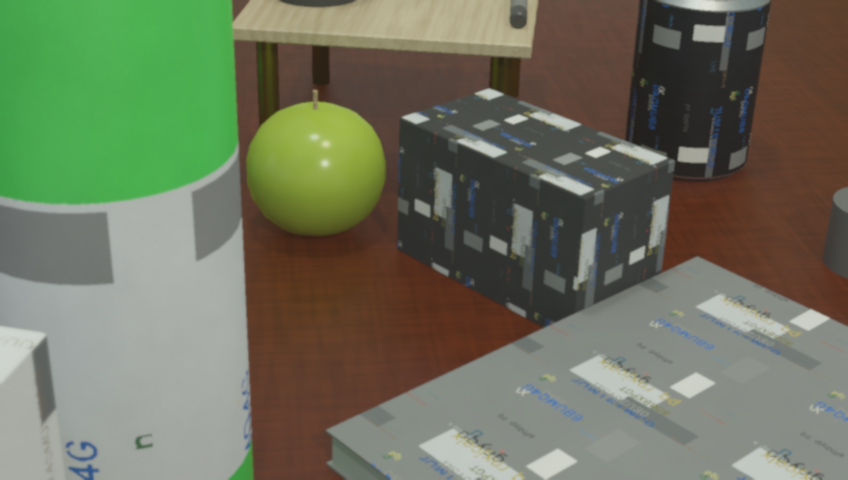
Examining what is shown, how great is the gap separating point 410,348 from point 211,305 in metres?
0.20

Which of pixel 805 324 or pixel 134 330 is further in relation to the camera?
pixel 805 324

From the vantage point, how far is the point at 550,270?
0.60 metres

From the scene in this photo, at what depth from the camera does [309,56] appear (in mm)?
945

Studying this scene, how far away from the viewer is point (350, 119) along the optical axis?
26.45 inches

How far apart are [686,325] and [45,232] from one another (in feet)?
1.03

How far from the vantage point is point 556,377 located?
548 mm

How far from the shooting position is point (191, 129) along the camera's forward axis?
14.95 inches

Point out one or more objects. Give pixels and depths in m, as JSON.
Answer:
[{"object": "box", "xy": [529, 204], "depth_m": 0.597}]

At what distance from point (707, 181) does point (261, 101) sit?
0.27 m

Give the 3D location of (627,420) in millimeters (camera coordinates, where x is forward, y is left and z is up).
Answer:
(522, -82, -73)

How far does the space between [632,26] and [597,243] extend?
476mm

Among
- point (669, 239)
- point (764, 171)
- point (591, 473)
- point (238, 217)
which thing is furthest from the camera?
point (764, 171)

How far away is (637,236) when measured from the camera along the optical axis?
610 millimetres

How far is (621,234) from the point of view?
60.0 cm

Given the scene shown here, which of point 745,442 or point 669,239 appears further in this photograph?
point 669,239

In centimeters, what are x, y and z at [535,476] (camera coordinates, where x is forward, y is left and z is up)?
(48.8, -4.2, -8.9)

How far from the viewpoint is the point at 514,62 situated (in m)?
0.87
